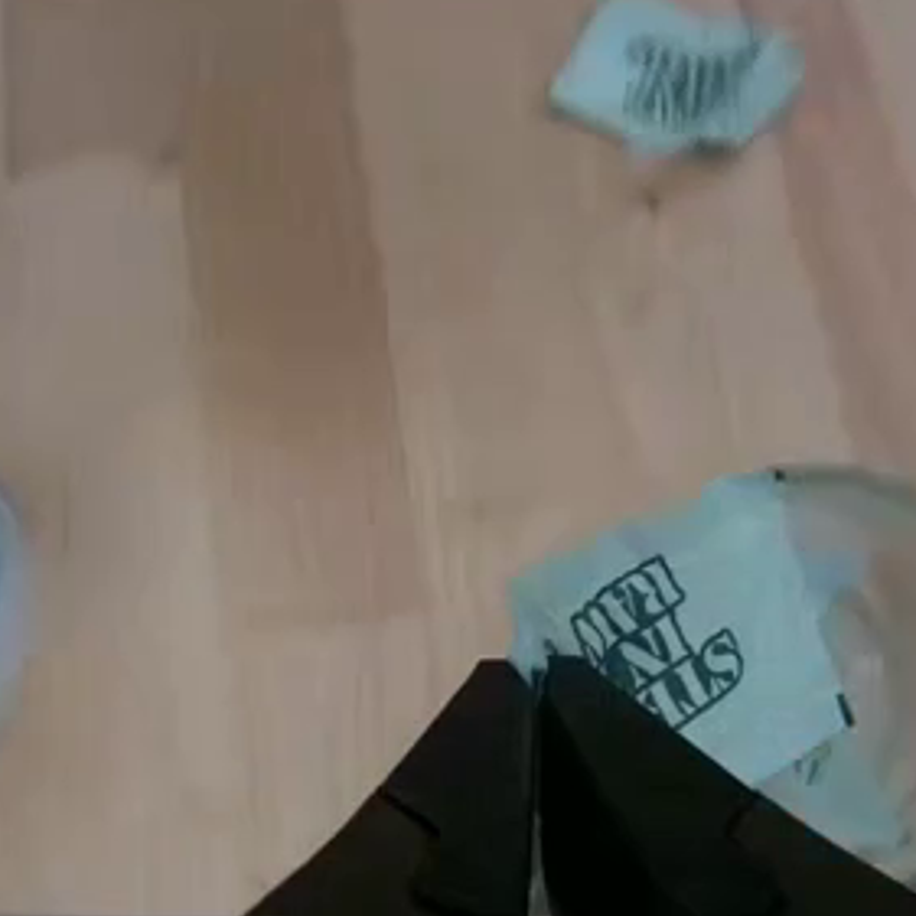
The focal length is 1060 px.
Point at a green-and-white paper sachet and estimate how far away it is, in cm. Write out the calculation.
Position in the image: (682, 83)
Edges: (585, 31), (769, 123)
Apparent size = √((769 − 585)² + (123 − 31)²) = 206 px
True size ≈ 5.0 cm
Depth = focal length × true size / apparent size = 1060 × 5.0 / 206 = 25.7 cm
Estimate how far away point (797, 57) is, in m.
0.25
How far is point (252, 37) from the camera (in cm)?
27.7
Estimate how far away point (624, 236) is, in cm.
24.7
